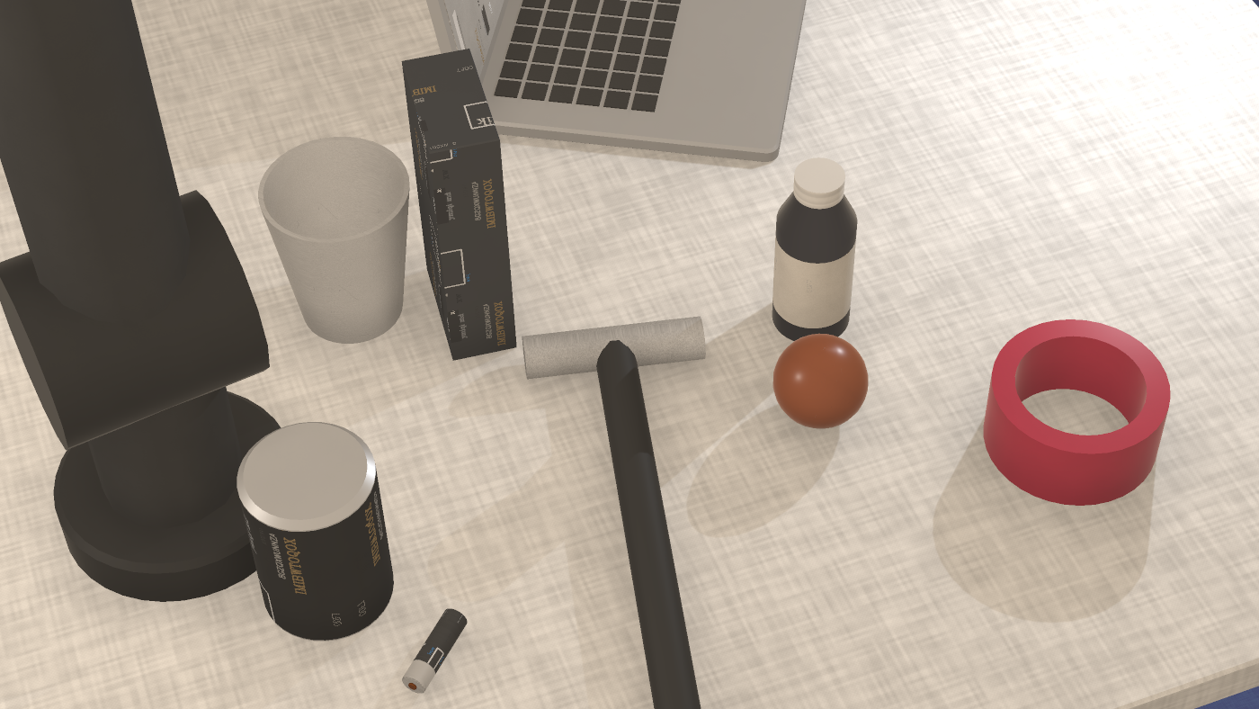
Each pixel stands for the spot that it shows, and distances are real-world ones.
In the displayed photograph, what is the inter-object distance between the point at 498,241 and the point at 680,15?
334 millimetres

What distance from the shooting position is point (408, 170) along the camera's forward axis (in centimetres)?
151.0

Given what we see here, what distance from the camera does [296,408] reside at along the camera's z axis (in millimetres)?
1374

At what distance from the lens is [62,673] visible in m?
1.250

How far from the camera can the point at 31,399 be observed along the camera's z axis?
1.382 metres

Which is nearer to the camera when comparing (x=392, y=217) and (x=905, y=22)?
(x=392, y=217)

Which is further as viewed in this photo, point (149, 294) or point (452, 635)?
point (452, 635)

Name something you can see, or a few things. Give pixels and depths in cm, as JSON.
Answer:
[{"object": "box", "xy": [461, 201], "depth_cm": 129.8}]

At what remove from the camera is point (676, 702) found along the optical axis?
1.201 metres

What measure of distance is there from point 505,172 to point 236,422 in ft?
0.942

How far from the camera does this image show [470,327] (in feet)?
4.521

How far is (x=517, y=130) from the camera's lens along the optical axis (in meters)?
1.524

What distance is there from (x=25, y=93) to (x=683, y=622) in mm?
456

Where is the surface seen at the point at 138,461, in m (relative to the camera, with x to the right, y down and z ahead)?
(-0.267, 0.058, 1.227)

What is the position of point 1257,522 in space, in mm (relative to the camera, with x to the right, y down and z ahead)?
(363, 97, 1305)

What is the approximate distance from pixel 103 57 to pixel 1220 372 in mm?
709

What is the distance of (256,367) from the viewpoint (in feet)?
3.938

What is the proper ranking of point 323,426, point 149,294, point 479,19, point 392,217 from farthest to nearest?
1. point 479,19
2. point 392,217
3. point 323,426
4. point 149,294
